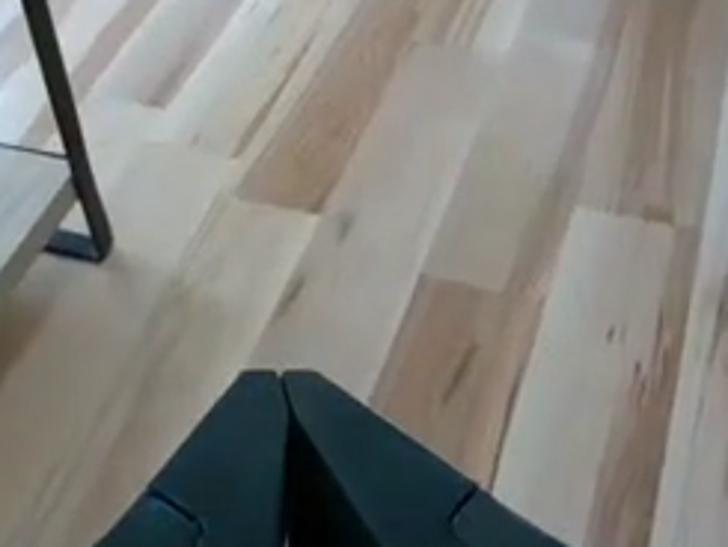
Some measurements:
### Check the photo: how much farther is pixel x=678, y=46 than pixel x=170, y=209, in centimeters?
5.8 centimeters

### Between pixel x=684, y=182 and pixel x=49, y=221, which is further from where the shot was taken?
pixel x=684, y=182

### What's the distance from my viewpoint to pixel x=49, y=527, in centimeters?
29.0 centimeters

